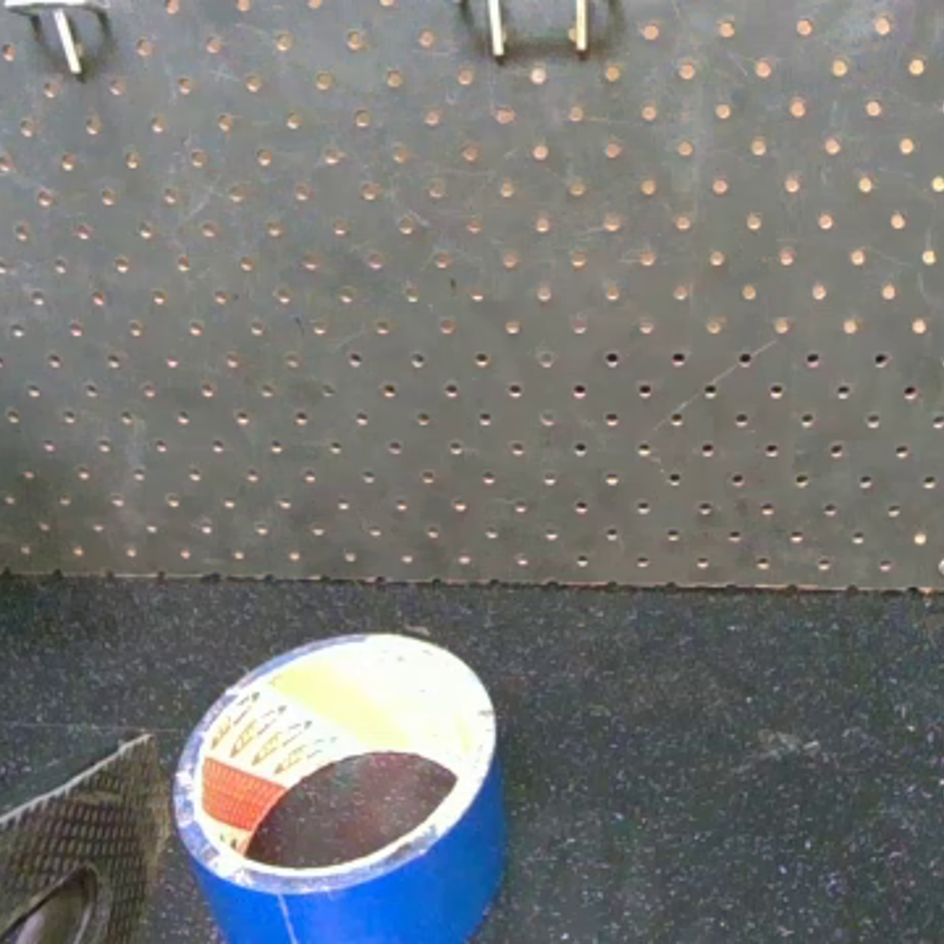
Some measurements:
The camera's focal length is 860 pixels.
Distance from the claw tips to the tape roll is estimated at twenty-two centimetres.
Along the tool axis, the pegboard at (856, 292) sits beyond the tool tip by twenty-four centimetres.
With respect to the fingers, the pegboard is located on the right.
